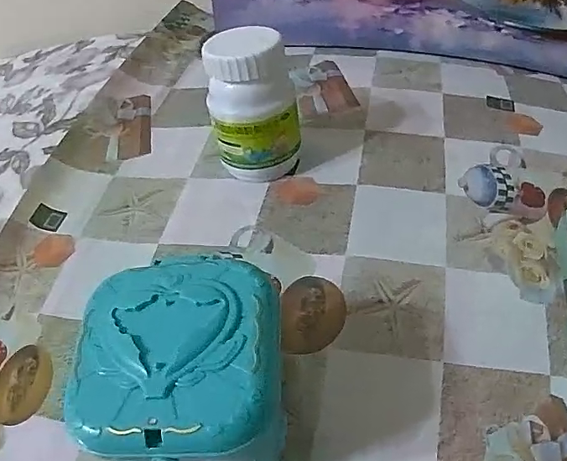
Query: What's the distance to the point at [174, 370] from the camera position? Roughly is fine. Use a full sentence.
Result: In camera coordinates, the point at [174, 370] has a depth of 7 inches.
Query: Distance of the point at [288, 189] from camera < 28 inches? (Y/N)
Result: Y
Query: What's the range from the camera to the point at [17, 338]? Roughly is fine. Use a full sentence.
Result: Seen from the camera, the point at [17, 338] lies at a depth of 11 inches.
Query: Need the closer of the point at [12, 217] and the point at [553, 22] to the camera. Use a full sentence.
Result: Between the point at [553, 22] and the point at [12, 217], the nearer to the camera turns out to be the point at [12, 217].
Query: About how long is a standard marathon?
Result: About 42 kilometers.
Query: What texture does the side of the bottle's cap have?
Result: The side of the white cap has vertical ridges.
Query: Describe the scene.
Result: A white bottle with a green and yellow label stands on a table covered with a checkered, printed cloth. A teal box with a raised design on its lid sits nearer the camera. Part of a colorful picture or panel in purple tones is visible at the top.
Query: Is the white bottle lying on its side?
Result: No, the white bottle is standing upright.
